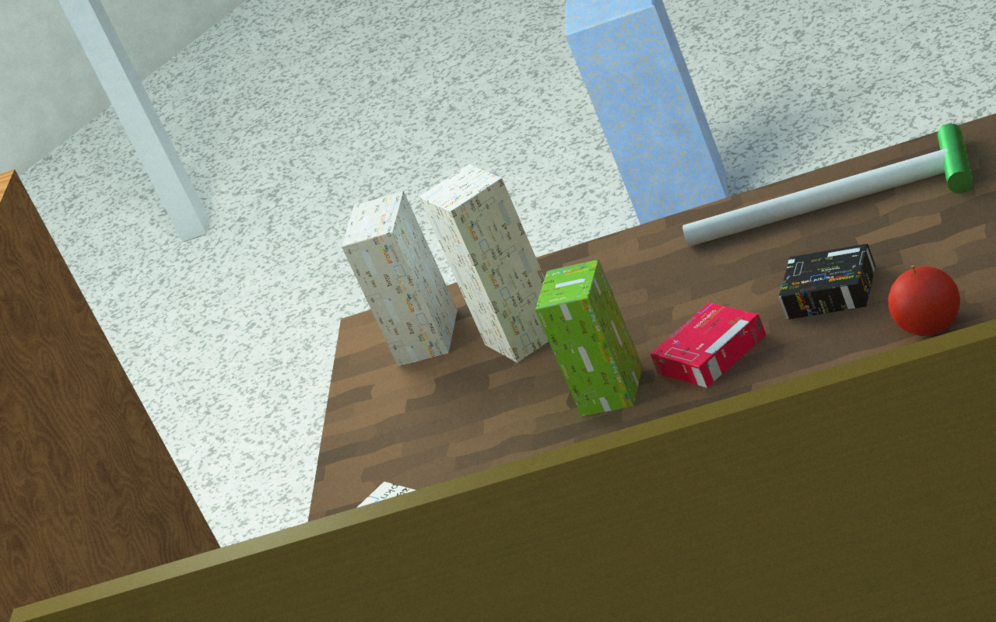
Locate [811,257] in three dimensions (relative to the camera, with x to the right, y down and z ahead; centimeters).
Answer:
(32.4, -5.5, 243.5)

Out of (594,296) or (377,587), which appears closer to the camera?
(377,587)

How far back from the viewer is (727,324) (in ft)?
7.846

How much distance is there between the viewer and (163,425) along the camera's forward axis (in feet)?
15.389

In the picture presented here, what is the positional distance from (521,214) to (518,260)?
238.6 centimetres

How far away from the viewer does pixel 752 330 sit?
93.94 inches

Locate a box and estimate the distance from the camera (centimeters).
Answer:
(589, 338), 234.3 centimeters

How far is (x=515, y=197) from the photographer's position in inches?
195.01

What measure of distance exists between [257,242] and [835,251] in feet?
9.656

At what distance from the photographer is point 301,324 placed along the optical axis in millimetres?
4832

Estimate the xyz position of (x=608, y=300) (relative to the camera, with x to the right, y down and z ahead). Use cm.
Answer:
(11.1, -1.1, 237.3)

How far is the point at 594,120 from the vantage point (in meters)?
5.121

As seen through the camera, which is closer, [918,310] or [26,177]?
[918,310]

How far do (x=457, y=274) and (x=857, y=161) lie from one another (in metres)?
0.473

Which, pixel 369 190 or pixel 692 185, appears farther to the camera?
pixel 369 190

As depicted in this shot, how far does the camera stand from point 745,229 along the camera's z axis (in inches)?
101.72

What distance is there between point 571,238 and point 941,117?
76.6cm

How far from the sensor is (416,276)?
2568mm
